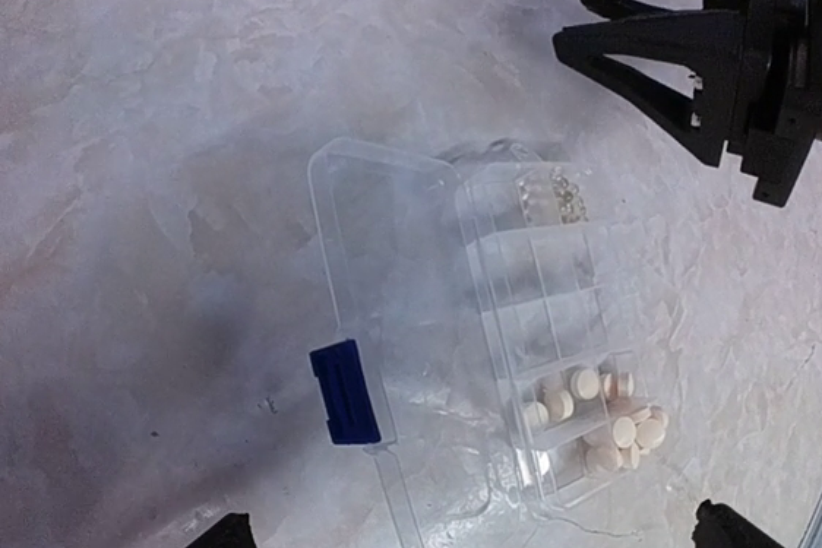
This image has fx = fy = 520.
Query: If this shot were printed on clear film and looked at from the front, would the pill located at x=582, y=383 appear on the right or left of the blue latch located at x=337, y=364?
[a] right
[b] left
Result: [a]
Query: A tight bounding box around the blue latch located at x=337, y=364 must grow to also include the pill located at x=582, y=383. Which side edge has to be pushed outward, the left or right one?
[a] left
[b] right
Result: [b]
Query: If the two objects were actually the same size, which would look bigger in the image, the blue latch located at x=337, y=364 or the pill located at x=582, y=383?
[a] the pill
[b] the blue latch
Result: [b]
